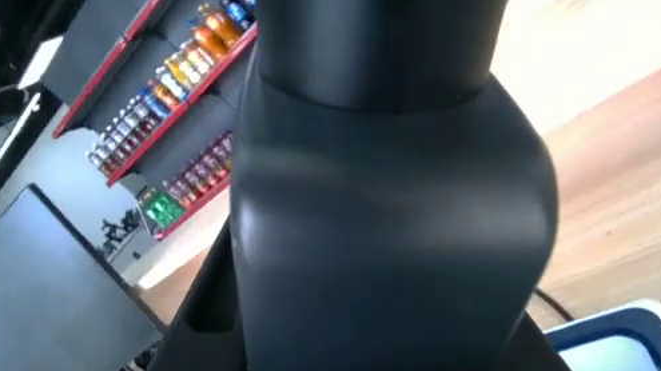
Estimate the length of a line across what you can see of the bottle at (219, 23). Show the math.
Physical size ≈ 21.0 cm
Opposite edges: (201, 5), (236, 40)
Apparent size = sqrt((236 - 201)^2 + (40 - 5)^2) = 49 px
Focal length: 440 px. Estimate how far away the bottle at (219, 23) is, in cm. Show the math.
Distance = focal length * physical size / apparent size = 440 * 21.0 / 49 = 188.6 cm
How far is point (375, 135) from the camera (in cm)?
5.1
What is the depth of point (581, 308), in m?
0.33
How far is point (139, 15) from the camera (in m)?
1.84
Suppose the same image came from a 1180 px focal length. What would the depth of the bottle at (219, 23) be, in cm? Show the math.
Distance = focal length * physical size / apparent size = 1180 * 21.0 / 49 = 505.7 cm
